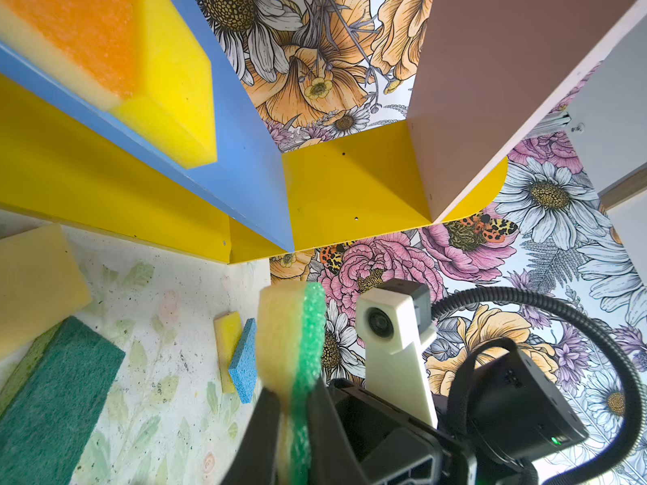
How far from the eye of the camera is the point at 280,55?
54.0 cm

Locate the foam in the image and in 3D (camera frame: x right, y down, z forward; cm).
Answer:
(294, 336), at (-0.9, 2.5, 7.8)

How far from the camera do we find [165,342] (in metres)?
0.335

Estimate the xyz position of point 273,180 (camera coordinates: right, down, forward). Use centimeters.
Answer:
(-8.9, -10.0, 45.6)

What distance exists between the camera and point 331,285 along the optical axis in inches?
34.41

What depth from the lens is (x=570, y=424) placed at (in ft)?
0.628

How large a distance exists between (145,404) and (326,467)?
1.080 ft

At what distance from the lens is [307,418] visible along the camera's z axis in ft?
0.243

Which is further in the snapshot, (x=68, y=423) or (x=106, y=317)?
(x=106, y=317)

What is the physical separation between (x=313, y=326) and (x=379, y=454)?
11.2 cm

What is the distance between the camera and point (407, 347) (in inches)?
7.10

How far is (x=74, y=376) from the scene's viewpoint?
0.672 ft

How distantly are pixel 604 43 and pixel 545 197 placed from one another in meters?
0.852

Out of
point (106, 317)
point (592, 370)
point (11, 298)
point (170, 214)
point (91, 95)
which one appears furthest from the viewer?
point (592, 370)

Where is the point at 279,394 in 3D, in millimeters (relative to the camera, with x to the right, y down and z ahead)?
(-13, 40, 77)

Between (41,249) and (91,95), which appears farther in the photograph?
(41,249)

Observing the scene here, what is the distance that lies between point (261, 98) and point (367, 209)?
1.189ft

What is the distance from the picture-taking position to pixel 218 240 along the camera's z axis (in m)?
0.501
